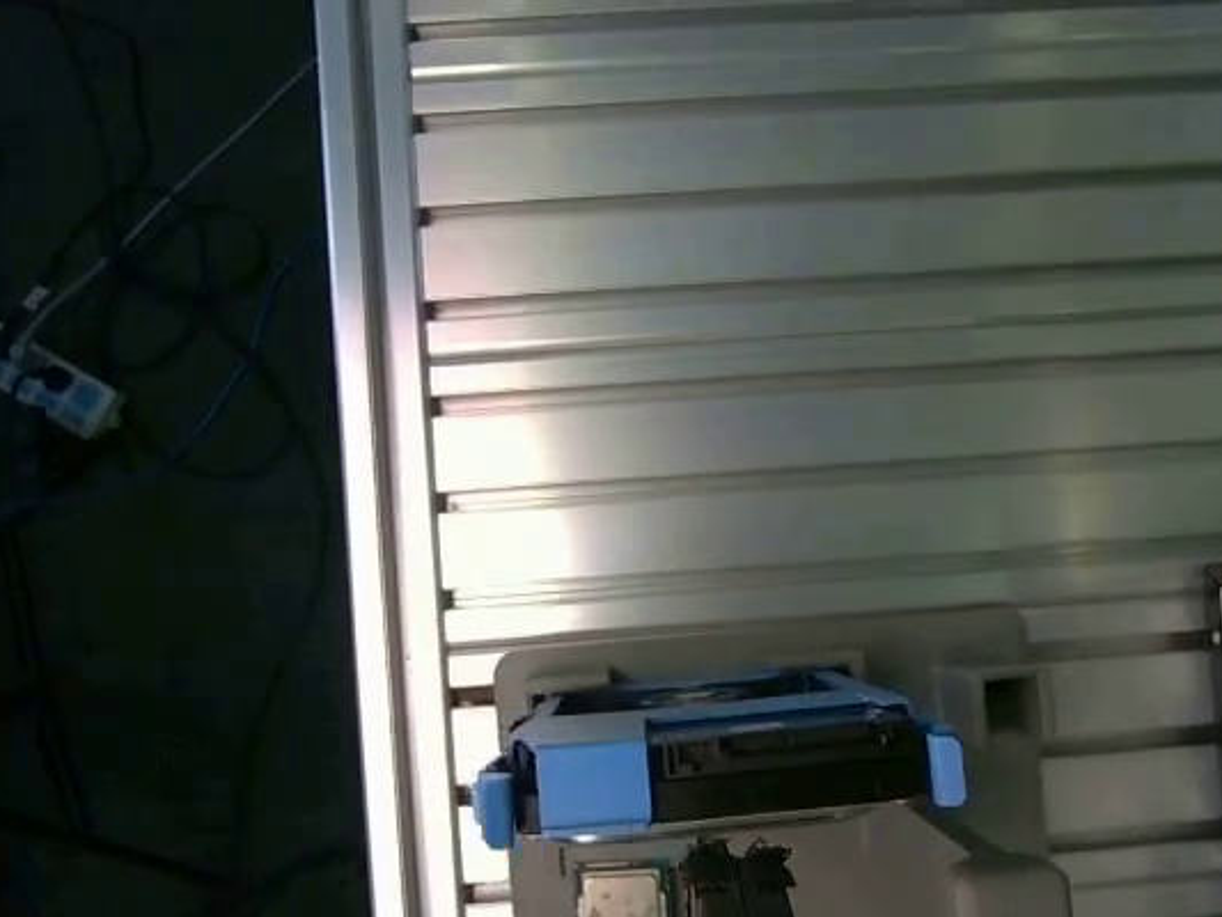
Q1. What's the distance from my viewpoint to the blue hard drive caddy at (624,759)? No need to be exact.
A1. about 0.21 m

